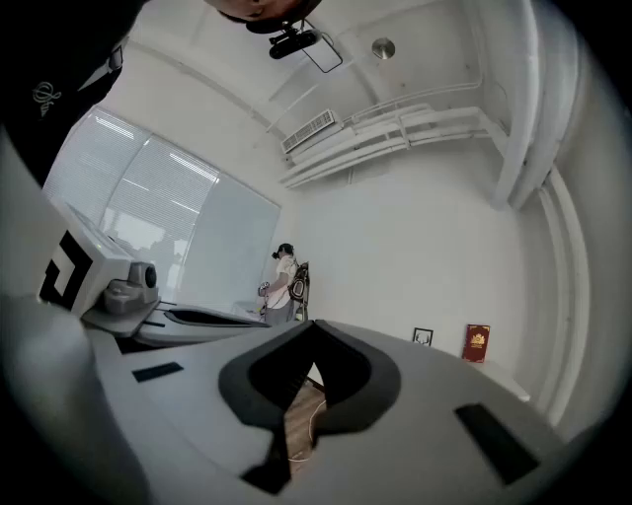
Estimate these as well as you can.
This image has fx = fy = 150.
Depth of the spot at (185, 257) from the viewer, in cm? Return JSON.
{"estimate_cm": 141.2}
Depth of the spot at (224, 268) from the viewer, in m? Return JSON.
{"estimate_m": 1.763}
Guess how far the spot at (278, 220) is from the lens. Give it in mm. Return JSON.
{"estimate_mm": 2359}
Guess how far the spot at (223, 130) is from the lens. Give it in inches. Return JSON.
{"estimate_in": 62.7}
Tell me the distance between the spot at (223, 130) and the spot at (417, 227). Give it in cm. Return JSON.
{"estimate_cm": 274.9}
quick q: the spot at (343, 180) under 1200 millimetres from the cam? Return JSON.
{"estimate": false}
